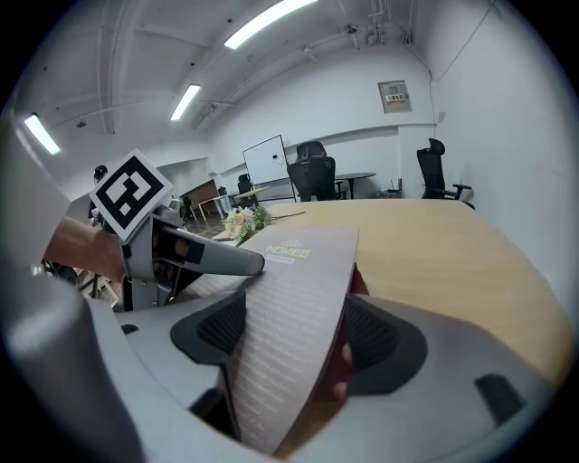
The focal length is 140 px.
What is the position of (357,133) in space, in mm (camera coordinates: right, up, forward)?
(1064, 1609, 1914)

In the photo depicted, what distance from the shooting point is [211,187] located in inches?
181.66

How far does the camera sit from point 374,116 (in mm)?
1587

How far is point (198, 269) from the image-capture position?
3.95 inches

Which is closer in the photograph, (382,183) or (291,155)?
(382,183)

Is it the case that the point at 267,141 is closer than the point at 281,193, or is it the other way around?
the point at 267,141

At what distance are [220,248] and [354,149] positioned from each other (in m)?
2.643

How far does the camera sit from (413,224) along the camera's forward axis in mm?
308

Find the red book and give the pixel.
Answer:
[355, 279]

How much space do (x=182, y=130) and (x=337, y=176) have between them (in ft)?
15.136

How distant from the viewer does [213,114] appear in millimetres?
2763

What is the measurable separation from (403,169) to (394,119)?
80.1 centimetres

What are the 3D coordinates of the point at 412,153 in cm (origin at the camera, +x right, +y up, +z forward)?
(183.8, 118.0, 158.1)

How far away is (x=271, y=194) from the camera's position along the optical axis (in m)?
3.306

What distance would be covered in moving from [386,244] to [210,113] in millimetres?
4616

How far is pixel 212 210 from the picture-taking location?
214.17 inches

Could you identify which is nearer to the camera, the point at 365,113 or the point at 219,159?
the point at 365,113

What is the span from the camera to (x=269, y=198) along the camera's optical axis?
11.151 feet

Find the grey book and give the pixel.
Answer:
(289, 298)
